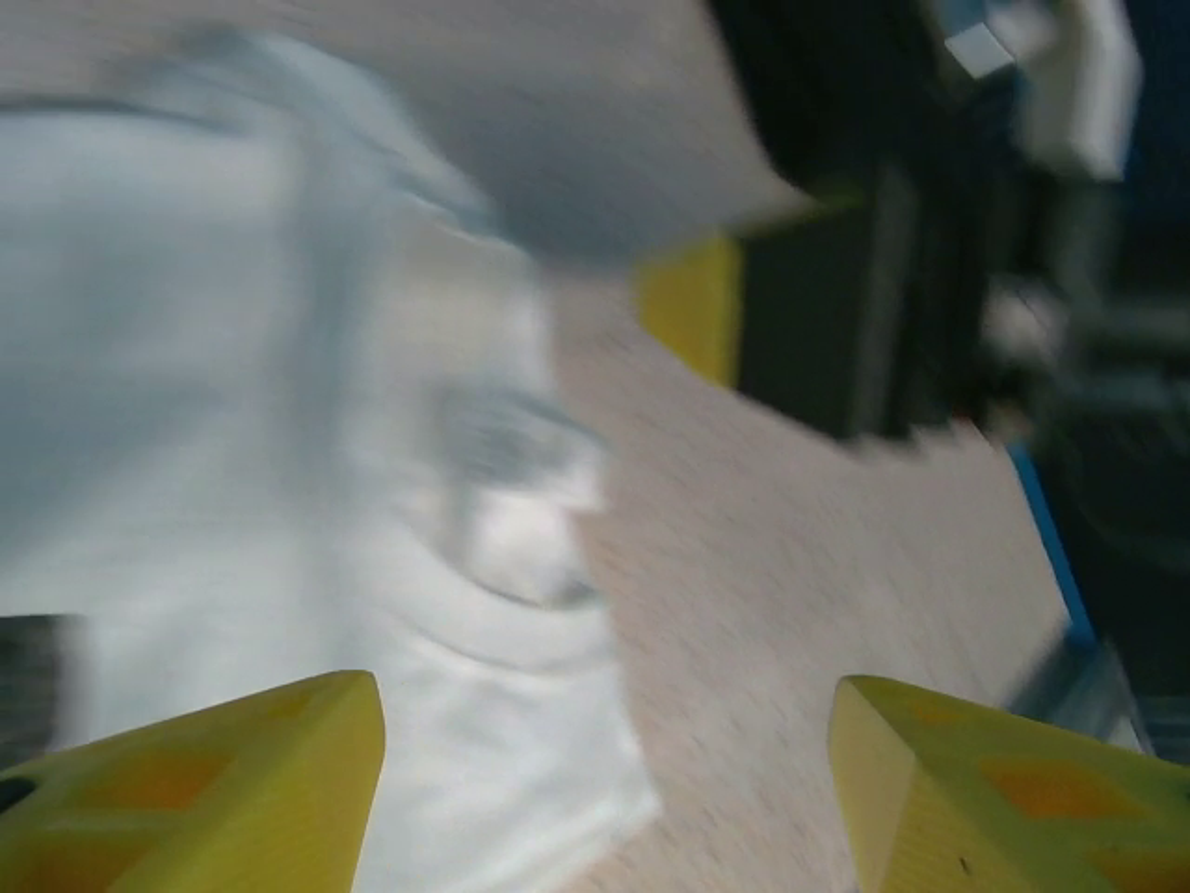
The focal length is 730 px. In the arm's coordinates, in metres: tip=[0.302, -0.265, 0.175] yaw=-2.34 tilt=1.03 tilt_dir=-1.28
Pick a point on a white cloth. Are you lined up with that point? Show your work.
White cloth: at (294, 456)
Spot straight below the gripper: (260, 715)
Gap right in the image ≈ -0.009 m (measured in the arm's xy plane; from this camera angle, the point appears right of the landing spot)
Gap up in the image ≈ 0.072 m
Image right, in the arm's axes = (cos(yaw), sin(yaw)) = (cos(-2.34), sin(-2.34)) = (-0.696, -0.718)
Image up, in the arm's axes = (-sin(yaw), cos(yaw)) = (0.718, -0.696)
Move = gap right × image right + gap up × image up = -0.009 × (-0.696, -0.718) + 0.072 × (0.718, -0.696) = (0.058, -0.044) m
Goal = tip + move = (0.302, -0.265) + (0.058, -0.044) = (0.360, -0.309) m
Length of the move = √(0.058² + (-0.044)²) = 0.073 m
Lined up (within 0.02 m)? 0.073 ≥ 0.02, so no
